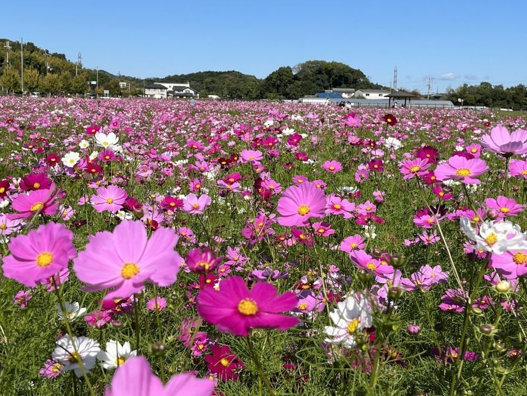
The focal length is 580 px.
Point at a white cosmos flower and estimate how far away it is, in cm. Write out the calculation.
Position in the image: (348, 321)
Edge pixels: (333, 343), (364, 297)
Size in the image = sqrt((364 - 333)^2 + (343 - 297)^2) = 55 px
Physical size: about 5.7 cm
Depth = focal length * physical size / size in the image = 580 * 5.7 / 55 = 60.1 cm
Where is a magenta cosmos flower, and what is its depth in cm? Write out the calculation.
Position in the image: (128, 259)
Edge pixels: (73, 268), (176, 252)
Size in the image = sqrt((176 - 73)^2 + (268 - 252)^2) = 104 px
Physical size: about 8.9 cm
Depth = focal length * physical size / size in the image = 580 * 8.9 / 104 = 49.6 cm
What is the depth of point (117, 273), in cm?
49.8
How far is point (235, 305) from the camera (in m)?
0.499
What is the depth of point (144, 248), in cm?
50.8
